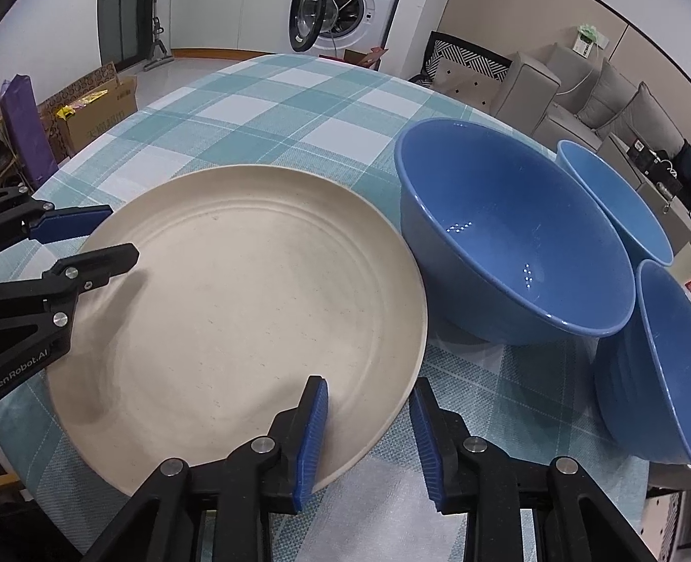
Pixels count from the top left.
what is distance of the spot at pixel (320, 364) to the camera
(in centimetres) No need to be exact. about 15 cm
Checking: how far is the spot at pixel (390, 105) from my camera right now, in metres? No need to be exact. about 0.38 m
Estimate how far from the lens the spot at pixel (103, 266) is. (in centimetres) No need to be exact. about 12 cm
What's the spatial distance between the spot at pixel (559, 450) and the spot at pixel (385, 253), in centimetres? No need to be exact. about 17 cm
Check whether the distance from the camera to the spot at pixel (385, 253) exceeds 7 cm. yep
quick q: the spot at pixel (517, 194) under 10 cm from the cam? nope
